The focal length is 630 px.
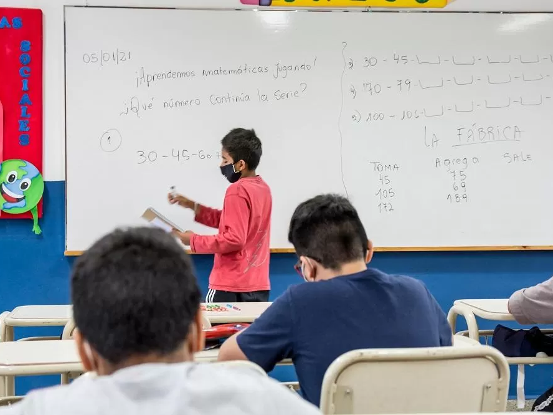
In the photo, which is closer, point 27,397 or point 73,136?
point 27,397

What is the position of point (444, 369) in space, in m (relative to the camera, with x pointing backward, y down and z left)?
(-1.39, 0.36, -0.37)

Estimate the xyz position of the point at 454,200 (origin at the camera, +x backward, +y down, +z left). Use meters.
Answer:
(-3.73, -0.04, -1.05)

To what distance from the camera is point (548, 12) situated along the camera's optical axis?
12.5 ft

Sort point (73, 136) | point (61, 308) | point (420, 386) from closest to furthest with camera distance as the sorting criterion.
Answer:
1. point (420, 386)
2. point (61, 308)
3. point (73, 136)

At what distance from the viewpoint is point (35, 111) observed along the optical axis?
3405mm

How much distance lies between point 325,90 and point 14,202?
1842 mm

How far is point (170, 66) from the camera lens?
3.50 metres

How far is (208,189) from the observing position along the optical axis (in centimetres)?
354

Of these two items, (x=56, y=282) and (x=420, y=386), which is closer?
(x=420, y=386)

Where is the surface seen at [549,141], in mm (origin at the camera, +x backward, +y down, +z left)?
(-3795, -398, -1639)

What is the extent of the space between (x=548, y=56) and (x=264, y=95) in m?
1.73

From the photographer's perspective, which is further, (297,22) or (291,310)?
(297,22)

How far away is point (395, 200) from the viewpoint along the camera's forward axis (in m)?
3.68

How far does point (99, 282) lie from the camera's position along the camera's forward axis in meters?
0.86

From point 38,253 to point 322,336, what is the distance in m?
2.44

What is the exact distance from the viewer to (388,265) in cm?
371

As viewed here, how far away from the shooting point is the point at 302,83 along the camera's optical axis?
360 centimetres

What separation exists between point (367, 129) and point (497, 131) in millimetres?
793

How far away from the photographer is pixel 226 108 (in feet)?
11.7

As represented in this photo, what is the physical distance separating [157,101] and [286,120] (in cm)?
74

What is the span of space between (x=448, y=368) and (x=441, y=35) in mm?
2741

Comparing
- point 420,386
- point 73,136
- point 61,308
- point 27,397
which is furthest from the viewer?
point 73,136
